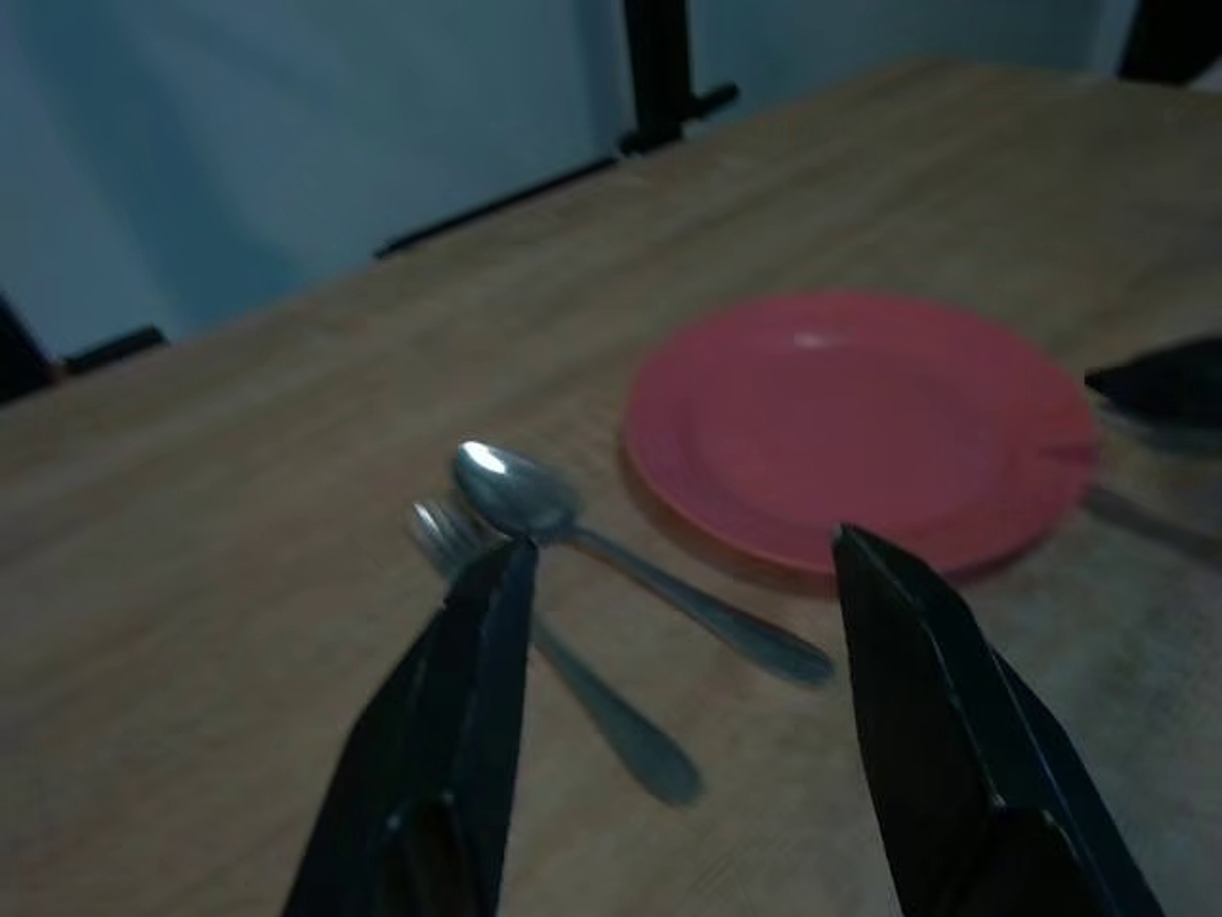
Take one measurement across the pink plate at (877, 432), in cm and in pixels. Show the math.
True span ≈ 20.8 cm
Edges: (627, 439), (1093, 426)
Span in the image = √((1093 - 627)² + (439 - 426)²) = 466 px
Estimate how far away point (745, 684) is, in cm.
27.9
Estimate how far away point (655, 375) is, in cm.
40.7
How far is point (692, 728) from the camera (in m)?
0.268
